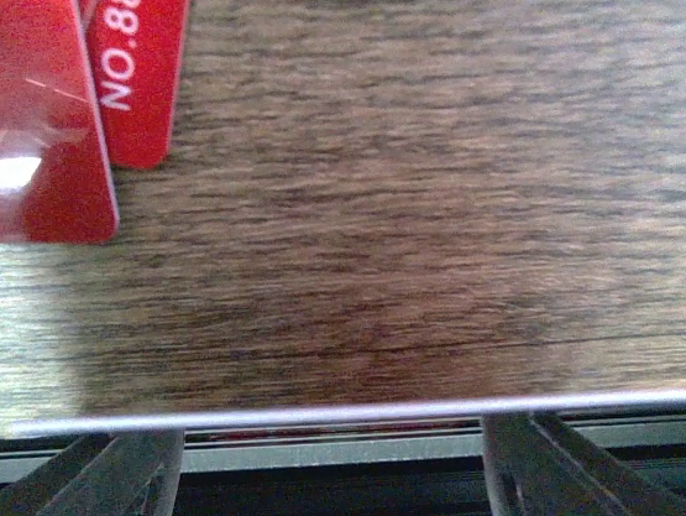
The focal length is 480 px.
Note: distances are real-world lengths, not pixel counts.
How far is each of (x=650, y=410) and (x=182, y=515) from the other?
10.7 cm

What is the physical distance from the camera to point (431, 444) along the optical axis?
4.31 inches

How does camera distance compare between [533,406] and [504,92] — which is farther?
[533,406]

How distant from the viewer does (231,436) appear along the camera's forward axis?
10.3 centimetres

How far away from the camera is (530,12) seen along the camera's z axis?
4.5cm

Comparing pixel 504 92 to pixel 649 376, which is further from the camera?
pixel 649 376

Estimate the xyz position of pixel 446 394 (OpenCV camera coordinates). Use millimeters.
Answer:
(16, 21, 74)

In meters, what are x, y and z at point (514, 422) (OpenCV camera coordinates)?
(0.030, 0.029, 0.086)

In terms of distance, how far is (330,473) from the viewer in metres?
0.11

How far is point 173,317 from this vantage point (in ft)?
0.20

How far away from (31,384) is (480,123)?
6.7 cm

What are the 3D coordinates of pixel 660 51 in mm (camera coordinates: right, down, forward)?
(32, -21, 48)

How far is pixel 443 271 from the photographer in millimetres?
61

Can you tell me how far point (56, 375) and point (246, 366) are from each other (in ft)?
0.09

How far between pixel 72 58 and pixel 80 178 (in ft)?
0.04

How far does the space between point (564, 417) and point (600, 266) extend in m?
0.06

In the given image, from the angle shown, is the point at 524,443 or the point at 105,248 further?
the point at 524,443

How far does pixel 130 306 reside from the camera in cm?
5.9

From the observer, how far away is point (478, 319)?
66mm

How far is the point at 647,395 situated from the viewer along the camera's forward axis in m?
0.08

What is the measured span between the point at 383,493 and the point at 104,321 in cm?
7.8
